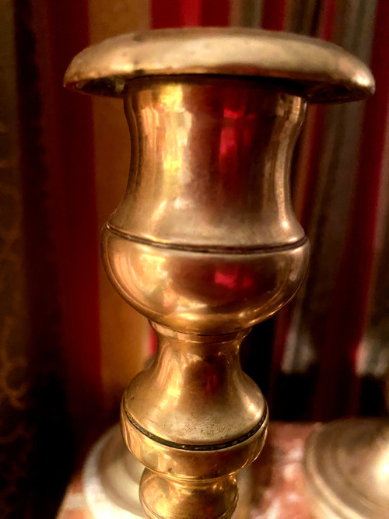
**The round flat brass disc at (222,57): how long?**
2 in.

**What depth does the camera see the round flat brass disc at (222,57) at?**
4 in.

